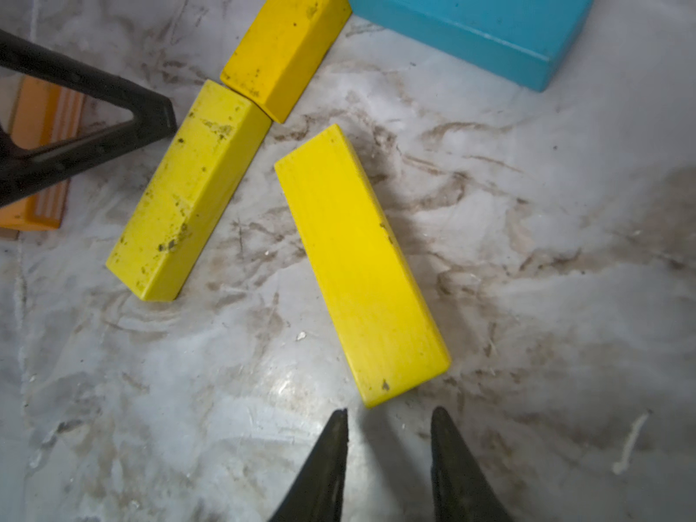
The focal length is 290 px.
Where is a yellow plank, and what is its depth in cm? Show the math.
Pixel: (392, 341)
Opposite edges: (299, 147), (411, 388)
Apparent size = sqrt((411 - 299)^2 + (388 - 147)^2) = 266 px
True size ≈ 8.8 cm
Depth = focal length * true size / apparent size = 290 * 8.8 / 266 = 9.6 cm
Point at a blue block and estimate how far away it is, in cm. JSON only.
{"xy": [513, 37], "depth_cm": 9.6}
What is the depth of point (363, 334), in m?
0.09
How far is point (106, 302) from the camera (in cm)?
14.4
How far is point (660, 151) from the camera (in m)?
0.09
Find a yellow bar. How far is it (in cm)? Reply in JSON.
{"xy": [270, 69], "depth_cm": 12.0}
